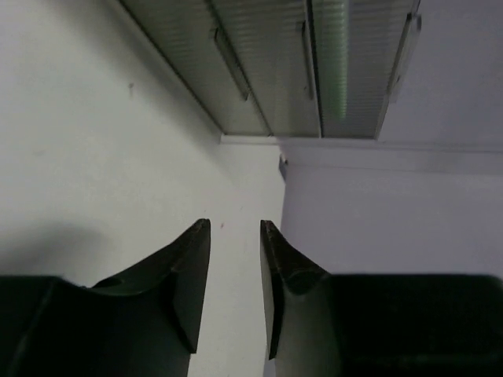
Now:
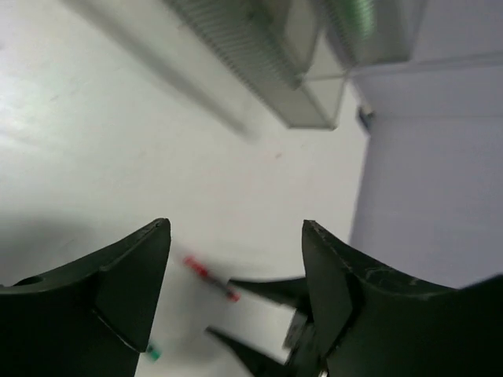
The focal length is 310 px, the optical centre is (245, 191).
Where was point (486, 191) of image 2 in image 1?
[386, 236]
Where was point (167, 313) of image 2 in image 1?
out of view
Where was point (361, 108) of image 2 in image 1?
[281, 157]
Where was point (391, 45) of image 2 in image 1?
[364, 128]
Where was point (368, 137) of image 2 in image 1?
[285, 184]
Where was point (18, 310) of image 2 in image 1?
on the gripper
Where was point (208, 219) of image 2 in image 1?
hidden
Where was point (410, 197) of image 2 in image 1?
[324, 243]
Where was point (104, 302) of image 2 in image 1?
on the gripper
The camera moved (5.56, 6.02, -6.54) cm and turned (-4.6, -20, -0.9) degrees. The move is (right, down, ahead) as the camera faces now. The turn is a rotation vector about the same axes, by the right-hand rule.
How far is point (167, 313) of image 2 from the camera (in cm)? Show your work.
Same point in image 1: out of view, so can't triangulate
Depth: about 29.2 cm
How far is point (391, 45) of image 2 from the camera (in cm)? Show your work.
Same point in image 1: (364, 128)
Lens distortion: small
Without the rotation = (364, 128) rotated by (4.6, 20, 0.9) degrees = (521, 86)
Shift in x = 521 - 391 = 130 px
Pixels from centre = 521 - 245 = 276 px
Depth = (focal length * move right - pixels from centre * move ahead) / shift = (310 * 5.56 - 276 * (-6.54)) / 130 = (1723.6 - (-1805.04)) / 130 = 3528.64 / 130 = 27.1 cm
